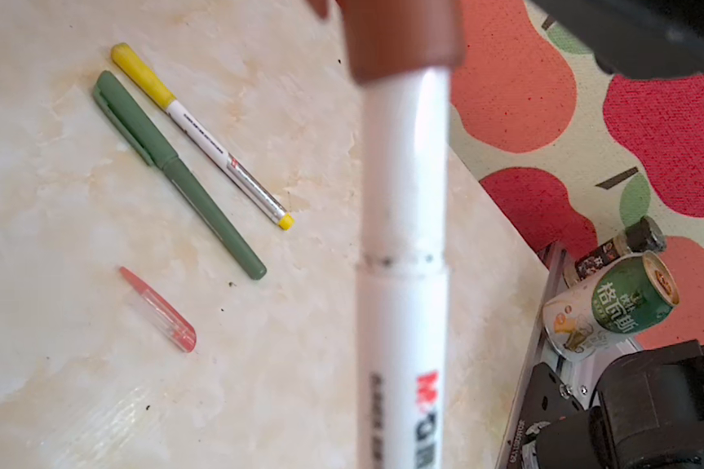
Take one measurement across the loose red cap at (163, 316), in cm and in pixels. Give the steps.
Actual span ≈ 5.3 cm
Opposite edges: (118, 271), (195, 348)
Apparent span = √((195 - 118)² + (348 - 271)²) = 109 px
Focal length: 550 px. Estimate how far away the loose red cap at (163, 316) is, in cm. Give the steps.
Depth = focal length × actual span / apparent span = 550 × 5.3 / 109 = 26.7 cm
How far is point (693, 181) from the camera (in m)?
0.582
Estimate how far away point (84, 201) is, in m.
0.284
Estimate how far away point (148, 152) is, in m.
0.319
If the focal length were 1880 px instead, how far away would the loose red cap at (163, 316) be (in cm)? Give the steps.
Depth = focal length × actual span / apparent span = 1880 × 5.3 / 109 = 91.4 cm
